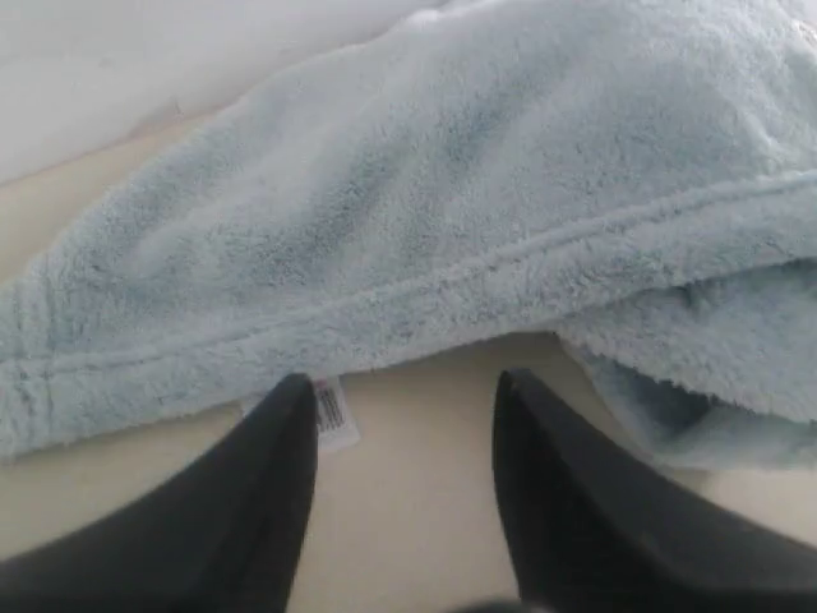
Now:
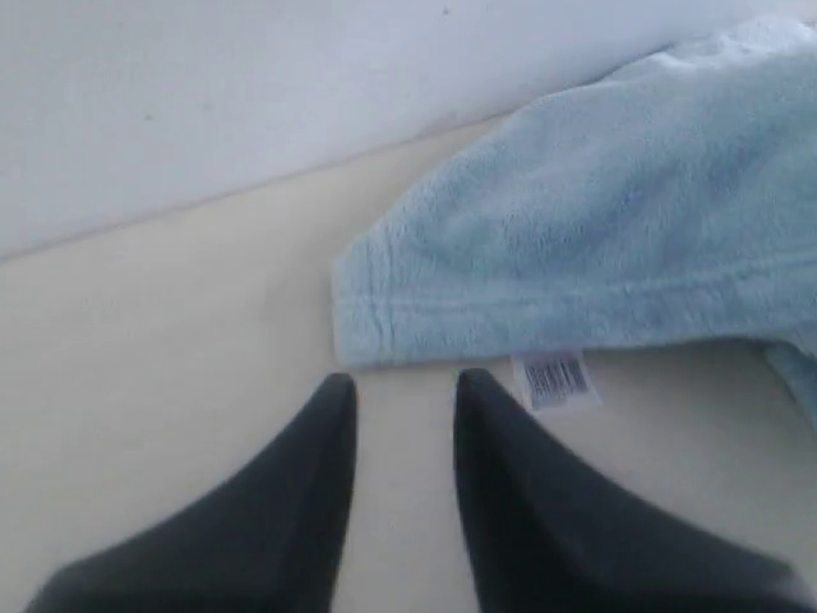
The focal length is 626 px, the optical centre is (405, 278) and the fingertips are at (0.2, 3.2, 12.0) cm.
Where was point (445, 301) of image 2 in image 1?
[133, 350]
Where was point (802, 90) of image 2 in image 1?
[545, 29]
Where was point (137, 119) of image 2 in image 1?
out of view
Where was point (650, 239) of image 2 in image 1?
[390, 234]
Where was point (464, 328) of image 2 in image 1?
[157, 382]
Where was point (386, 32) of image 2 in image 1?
out of view
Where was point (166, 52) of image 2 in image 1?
out of view
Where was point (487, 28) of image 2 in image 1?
out of view
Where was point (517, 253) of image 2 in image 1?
[233, 273]
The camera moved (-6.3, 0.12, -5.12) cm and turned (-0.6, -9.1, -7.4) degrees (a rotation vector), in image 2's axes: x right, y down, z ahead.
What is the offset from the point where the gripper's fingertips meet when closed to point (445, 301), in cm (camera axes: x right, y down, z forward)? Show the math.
Match in image 1: (133, 350)
Lens distortion: small
With the camera's turn undone = (133, 350) rotated by (0.6, 9.1, 7.4) degrees = (238, 312)
Disparity in x = 238 - 445 = -207 px
Pixels from centre = 238 - 405 = -167 px
Depth = (focal length * move right - pixels from centre * move ahead) / disparity = (626 * (-6.3) - (-167) * (-5.12)) / (-207) = (-3943.8 - 855.04) / (-207) = -4798.84 / (-207) = 23.2 cm
Right of the camera = (x - centre x) * depth / focal length = (445 - 405) * 23.2 / 626 = 1.5 cm
Down from the camera = (y - centre y) * depth / focal length = (301 - 278) * 23.2 / 626 = 0.9 cm
Offset = (right, down, depth) - fingertips = (1.5, 0.9, 23.2) - (0.2, 3.2, 12.0) = (1.3, -2.3, 11.2) cm
Is that point where the fingertips would close? no
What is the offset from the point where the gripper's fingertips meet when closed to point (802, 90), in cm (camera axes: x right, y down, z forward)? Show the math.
Match in image 1: (545, 29)
Lens distortion: small
With the camera's turn undone = (545, 29) rotated by (0.6, 9.1, 7.4) degrees = (689, 35)
Disparity in x = 689 - 802 = -113 px
Pixels from centre = 689 - 405 = 284 px
Depth = (focal length * move right - pixels from centre * move ahead) / disparity = (626 * (-6.3) - 284 * (-5.12)) / (-113) = (-3943.8 - (-1454.08)) / (-113) = -2489.72 / (-113) = 22.0 cm
Right of the camera: about 13.7 cm
Down from the camera: about -6.5 cm
Offset = (right, down, depth) - fingertips = (13.7, -6.5, 22.0) - (0.2, 3.2, 12.0) = (13.5, -9.7, 10.0) cm
Is that point where the fingertips would close? no
